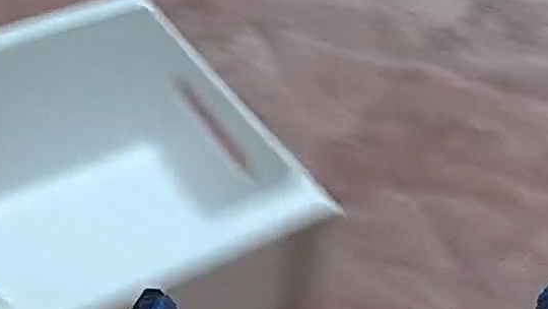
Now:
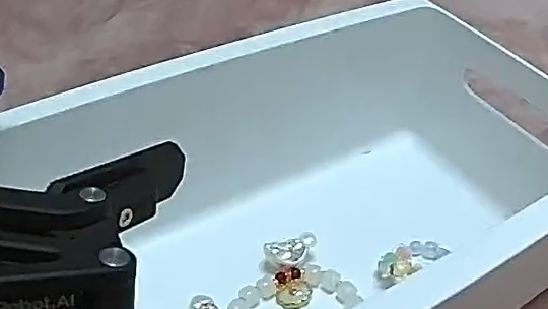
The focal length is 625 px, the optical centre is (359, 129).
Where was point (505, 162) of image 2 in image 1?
[218, 186]
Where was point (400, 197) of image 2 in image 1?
[118, 219]
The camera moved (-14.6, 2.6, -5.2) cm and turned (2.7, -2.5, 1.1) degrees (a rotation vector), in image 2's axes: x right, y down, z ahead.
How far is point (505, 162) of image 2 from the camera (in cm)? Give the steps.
Match in image 1: (218, 186)
Lens distortion: small
With the camera's turn undone = (218, 186) rotated by (-2.7, 2.5, -1.1) degrees = (247, 218)
Disparity in x = 247 - 505 = -258 px
Pixels from centre = 247 - 359 = -112 px
Depth = (focal length · move right - pixels from centre · move ahead) / disparity = (625 · (-14.6) - (-112) · (-5.2)) / (-258) = (-9125 - 582.4) / (-258) = -9707.4 / (-258) = 37.6 cm
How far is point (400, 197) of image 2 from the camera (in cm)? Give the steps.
Match in image 1: (118, 219)
Lens distortion: too large to triangulate
Depth ≈ 38.7 cm
